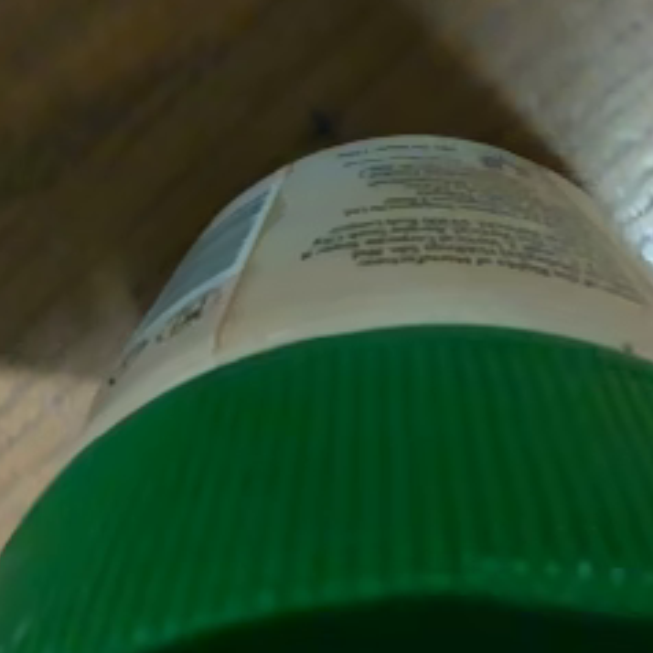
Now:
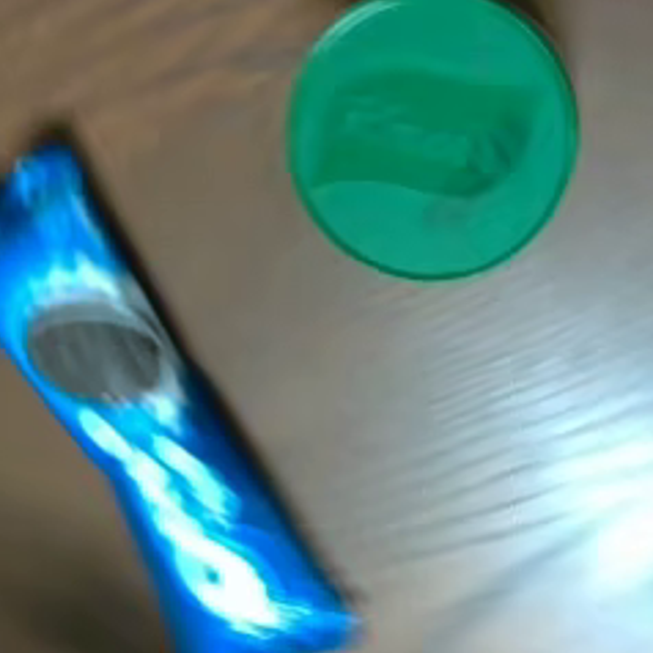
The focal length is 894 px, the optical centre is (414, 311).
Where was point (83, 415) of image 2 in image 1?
out of view
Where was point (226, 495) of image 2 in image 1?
out of view
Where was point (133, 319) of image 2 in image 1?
out of view
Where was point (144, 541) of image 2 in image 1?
out of view
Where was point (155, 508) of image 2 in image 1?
out of view
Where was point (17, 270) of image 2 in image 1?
out of view
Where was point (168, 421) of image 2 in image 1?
out of view
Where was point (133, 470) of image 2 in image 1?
out of view
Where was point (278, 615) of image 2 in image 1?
out of view
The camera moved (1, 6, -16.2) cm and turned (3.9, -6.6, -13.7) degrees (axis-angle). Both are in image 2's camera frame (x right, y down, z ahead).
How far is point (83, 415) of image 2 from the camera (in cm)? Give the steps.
In image 1: out of view, so can't triangulate
Depth by eye ~ 29.8 cm
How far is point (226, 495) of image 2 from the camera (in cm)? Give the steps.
In image 1: out of view, so can't triangulate
Depth by eye ~ 30.2 cm
